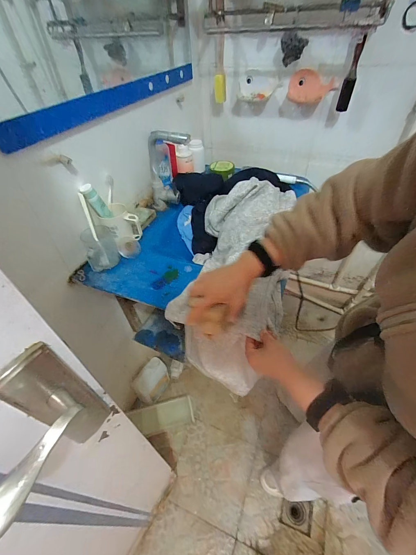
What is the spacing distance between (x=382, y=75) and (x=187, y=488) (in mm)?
1595

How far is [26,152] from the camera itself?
470 millimetres

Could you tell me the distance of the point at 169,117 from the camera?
87.0cm

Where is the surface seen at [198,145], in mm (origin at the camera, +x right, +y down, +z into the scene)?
(-36, -508, 965)

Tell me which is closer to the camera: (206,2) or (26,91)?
(206,2)

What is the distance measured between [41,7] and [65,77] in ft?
0.69

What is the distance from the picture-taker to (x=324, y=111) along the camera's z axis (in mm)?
898

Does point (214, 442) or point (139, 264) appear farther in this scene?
point (214, 442)

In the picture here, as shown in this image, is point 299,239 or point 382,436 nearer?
point 382,436

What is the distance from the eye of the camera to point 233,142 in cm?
104.6

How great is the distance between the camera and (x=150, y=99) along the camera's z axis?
0.74 metres

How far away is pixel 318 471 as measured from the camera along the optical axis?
1.893 ft

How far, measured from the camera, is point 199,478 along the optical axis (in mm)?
985

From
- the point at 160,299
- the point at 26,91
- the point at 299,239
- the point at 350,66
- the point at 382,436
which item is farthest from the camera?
the point at 26,91

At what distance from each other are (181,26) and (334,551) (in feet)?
5.96

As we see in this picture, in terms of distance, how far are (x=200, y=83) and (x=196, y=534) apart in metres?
1.63

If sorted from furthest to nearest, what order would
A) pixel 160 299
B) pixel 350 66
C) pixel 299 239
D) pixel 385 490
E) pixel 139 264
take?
pixel 350 66 > pixel 139 264 > pixel 160 299 > pixel 299 239 > pixel 385 490

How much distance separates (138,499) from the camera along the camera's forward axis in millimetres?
624

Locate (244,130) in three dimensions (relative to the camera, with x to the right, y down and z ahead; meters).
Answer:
(0.148, -0.598, 1.022)

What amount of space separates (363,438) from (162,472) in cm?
60.3

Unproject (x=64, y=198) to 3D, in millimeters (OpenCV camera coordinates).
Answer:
(-328, -182, 573)

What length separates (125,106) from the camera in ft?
2.17

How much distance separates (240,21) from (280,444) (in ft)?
4.85
